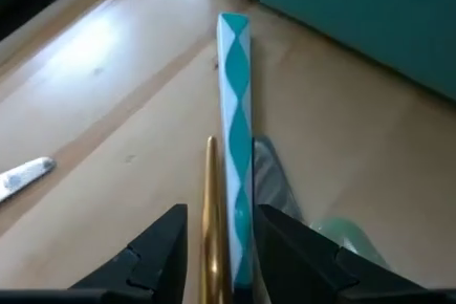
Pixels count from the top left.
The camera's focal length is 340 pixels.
**How far apart sideways are the gripper tips and the teal-handled utensil seen at column 234, row 127, and in what direction?**
right by 0.5 cm

**Does the TCP fall short of the teal-handled utensil seen at column 234, row 127 after 5 cm along its heading?
1) No
2) Yes**
1

